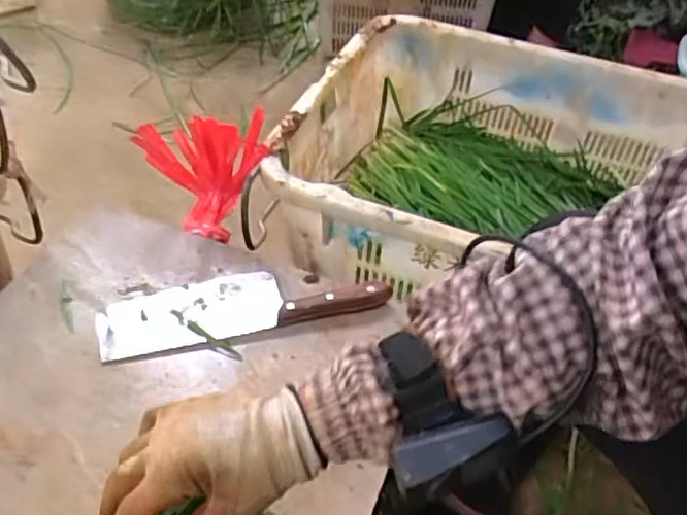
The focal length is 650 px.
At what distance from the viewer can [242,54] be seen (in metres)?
1.635

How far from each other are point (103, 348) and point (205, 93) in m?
0.988

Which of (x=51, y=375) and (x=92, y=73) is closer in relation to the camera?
(x=51, y=375)

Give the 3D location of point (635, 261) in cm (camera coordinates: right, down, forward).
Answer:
(14.8, 0.2, 32.9)

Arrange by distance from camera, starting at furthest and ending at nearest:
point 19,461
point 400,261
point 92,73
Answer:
1. point 92,73
2. point 400,261
3. point 19,461

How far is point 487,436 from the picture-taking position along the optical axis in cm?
36.2

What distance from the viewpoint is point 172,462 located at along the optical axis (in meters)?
0.368

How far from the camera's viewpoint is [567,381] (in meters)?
0.371

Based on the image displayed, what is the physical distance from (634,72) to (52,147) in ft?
3.366

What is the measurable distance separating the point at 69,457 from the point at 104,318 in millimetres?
146

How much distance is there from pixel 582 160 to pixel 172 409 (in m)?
0.850

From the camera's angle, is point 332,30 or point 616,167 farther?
point 332,30

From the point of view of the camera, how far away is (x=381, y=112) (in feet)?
3.565

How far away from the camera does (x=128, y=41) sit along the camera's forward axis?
1616mm

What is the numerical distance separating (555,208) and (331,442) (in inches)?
29.27

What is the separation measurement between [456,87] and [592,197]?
28.1cm

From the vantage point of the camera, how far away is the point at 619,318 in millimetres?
334

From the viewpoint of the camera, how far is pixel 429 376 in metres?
0.380

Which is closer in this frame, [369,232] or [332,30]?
[369,232]

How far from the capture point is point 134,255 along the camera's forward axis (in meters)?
0.702

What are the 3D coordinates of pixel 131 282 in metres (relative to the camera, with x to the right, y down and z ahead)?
(-0.219, 0.026, 0.675)

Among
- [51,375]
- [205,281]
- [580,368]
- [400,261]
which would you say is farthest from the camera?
[400,261]

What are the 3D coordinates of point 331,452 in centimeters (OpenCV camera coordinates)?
(-0.7, 11.6, 38.6)
